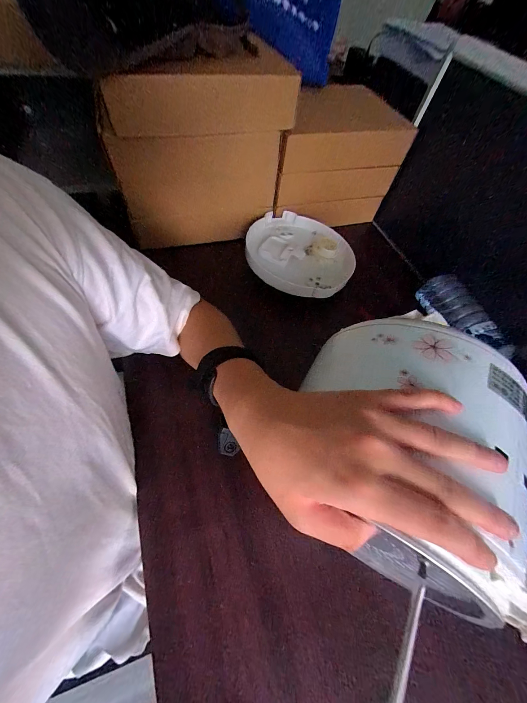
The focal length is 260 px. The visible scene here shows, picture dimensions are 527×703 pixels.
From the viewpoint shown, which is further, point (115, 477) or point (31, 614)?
point (115, 477)

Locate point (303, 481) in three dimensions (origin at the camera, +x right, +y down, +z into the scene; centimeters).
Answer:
(2.2, 7.3, 14.6)

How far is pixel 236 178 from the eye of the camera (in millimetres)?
448

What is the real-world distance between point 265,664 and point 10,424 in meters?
0.318

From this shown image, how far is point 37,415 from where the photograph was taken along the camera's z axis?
0.173 metres

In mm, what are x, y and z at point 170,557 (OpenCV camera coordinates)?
(-105, 233, 296)

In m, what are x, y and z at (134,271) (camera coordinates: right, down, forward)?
(-0.129, -0.080, 0.260)

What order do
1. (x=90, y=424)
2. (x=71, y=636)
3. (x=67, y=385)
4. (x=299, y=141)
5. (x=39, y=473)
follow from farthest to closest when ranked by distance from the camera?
(x=299, y=141) > (x=71, y=636) > (x=90, y=424) > (x=67, y=385) > (x=39, y=473)

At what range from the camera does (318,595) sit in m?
0.281

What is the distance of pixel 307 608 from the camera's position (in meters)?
0.277

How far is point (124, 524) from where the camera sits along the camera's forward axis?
0.937 ft

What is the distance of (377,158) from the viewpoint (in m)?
0.506

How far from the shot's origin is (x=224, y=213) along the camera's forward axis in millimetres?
493

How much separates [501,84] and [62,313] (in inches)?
20.86

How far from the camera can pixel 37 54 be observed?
38.1 centimetres

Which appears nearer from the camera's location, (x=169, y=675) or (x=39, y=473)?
(x=39, y=473)

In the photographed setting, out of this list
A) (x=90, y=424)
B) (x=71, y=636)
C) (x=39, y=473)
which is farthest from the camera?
(x=71, y=636)

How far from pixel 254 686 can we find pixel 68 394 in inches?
12.55

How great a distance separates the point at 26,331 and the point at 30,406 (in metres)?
0.050

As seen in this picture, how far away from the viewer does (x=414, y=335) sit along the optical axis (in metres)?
0.221

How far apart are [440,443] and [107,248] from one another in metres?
0.304

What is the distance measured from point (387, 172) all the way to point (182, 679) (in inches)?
32.25

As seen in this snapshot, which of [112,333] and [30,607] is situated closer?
[30,607]
